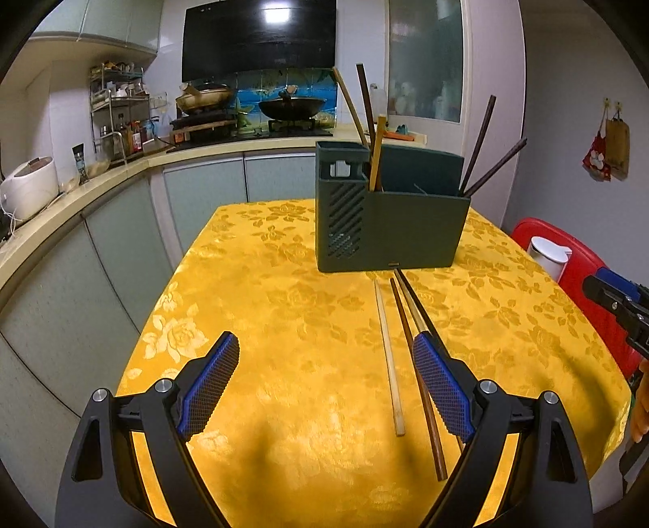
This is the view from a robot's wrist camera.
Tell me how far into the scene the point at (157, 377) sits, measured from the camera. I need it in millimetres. 187 mm
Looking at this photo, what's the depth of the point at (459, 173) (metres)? 0.304 m
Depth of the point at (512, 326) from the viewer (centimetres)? 24.5 cm
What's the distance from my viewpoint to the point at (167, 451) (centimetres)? 4.3 cm
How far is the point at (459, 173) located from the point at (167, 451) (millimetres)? 399 mm
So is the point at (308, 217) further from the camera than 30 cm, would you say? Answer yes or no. yes
